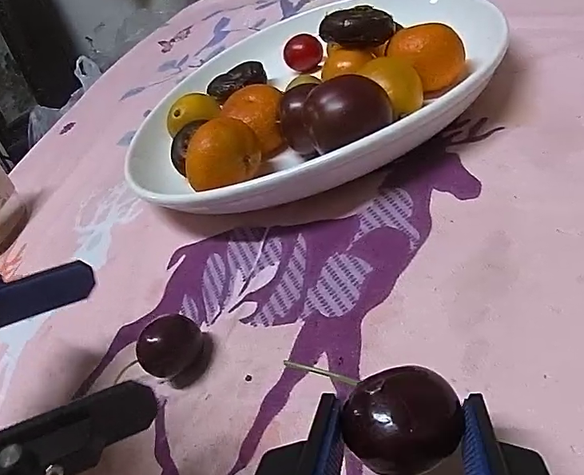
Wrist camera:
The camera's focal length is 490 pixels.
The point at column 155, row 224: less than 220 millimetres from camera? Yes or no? no
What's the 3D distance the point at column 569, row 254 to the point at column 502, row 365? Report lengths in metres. 0.051 metres
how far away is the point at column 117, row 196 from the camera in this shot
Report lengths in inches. 14.5 inches
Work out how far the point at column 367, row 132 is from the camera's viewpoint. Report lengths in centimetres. 20.6 centimetres
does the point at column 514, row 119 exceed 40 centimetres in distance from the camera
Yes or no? no
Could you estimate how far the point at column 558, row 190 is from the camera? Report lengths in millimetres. 179 millimetres
